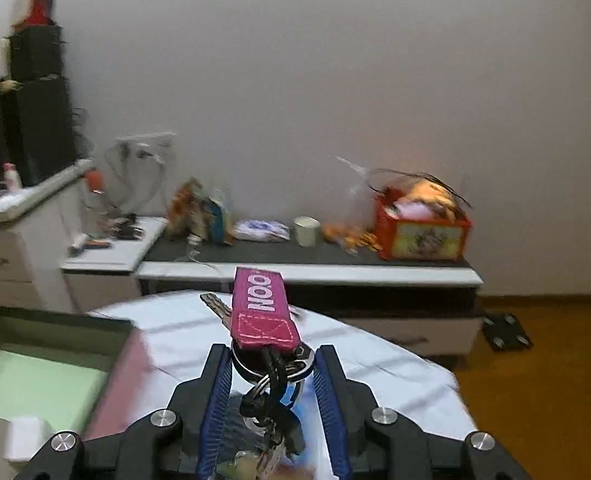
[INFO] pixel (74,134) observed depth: 108.6cm
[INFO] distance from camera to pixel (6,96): 74.3cm
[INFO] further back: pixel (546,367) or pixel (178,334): pixel (546,367)
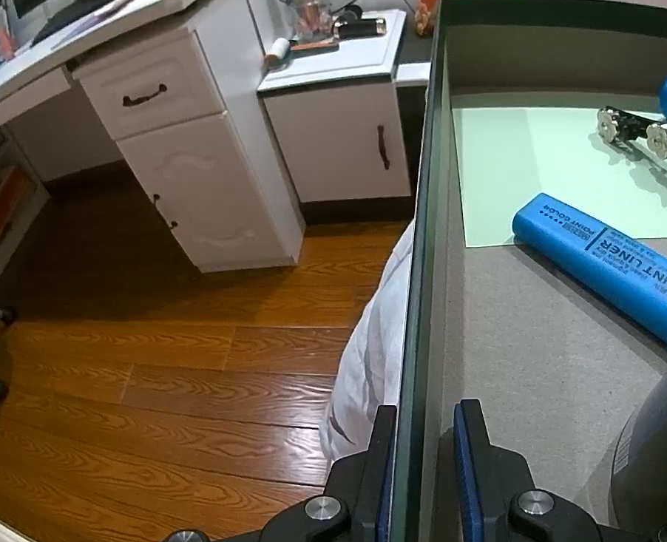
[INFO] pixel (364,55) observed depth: 93.8cm
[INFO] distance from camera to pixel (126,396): 106.9cm
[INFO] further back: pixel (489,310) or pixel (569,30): pixel (569,30)
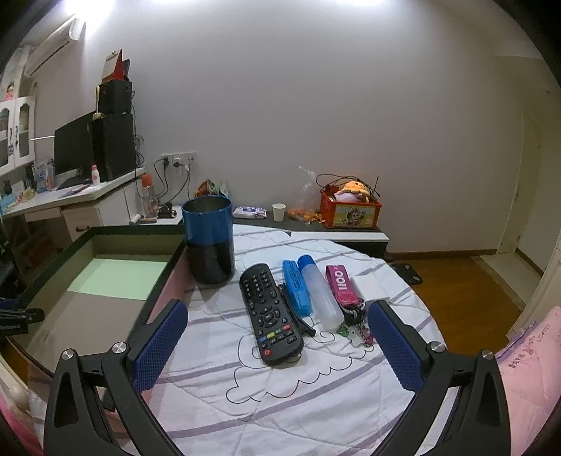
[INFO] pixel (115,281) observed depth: 27.0cm
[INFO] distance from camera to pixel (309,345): 21.0cm
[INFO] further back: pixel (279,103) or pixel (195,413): pixel (279,103)
